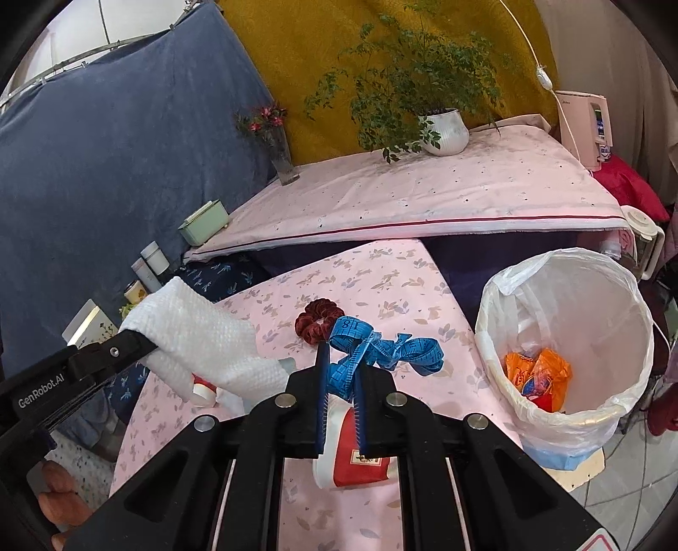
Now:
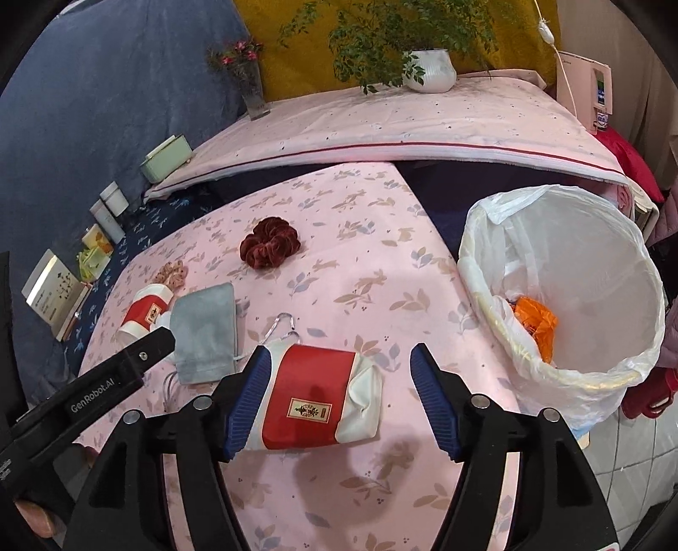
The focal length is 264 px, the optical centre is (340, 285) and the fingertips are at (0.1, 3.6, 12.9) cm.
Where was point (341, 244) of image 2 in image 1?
[382, 323]
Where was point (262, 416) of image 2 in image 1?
[331, 462]
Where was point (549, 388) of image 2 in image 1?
[542, 428]
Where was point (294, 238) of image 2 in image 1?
[342, 318]
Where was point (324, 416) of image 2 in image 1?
[378, 461]
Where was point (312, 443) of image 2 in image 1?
[369, 481]
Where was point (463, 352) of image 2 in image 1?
[477, 405]
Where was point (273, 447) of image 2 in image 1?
[339, 485]
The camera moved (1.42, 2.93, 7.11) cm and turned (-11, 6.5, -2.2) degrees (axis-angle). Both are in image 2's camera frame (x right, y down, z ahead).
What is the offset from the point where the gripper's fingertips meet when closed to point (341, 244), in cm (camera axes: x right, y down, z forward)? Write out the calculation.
In image 1: (382, 323)
Lens distortion: small
Without the rotation = (382, 323) rotated by (11, -6.5, 2.2) degrees = (351, 273)
Disparity in y = 273 − 244 = 29 px
Pixels from centre = 273 − 285 = -12 px
Depth = (focal length × move down − pixels from centre × move ahead) / disparity = (264 × 2.93 − (-12) × 7.11) / 29 = (773.52 − (-85.32)) / 29 = 858.84 / 29 = 29.6 cm
Right of the camera = (x − centre x) × depth / focal length = (341 − 340) × 29.6 / 264 = 0.1 cm
Down from the camera = (y − centre y) × depth / focal length = (244 − 285) × 29.6 / 264 = -4.6 cm
Offset = (right, down, depth) − fingertips = (0.1, -4.6, 29.6) − (0.1, 3.6, 12.9) = (0.0, -8.2, 16.7) cm
Would closing now pinch that exact spot? no
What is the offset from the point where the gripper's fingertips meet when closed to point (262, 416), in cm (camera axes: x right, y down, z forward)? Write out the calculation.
In image 1: (331, 462)
Lens distortion: too large to triangulate
Depth ≈ 15.0 cm
Right of the camera ≈ -5.1 cm
Down from the camera ≈ 8.5 cm
Offset = (right, down, depth) − fingertips = (-5.1, 8.5, 15.0) − (0.1, 3.6, 12.9) = (-5.2, 4.9, 2.1) cm
Would closing now pinch that exact spot? no
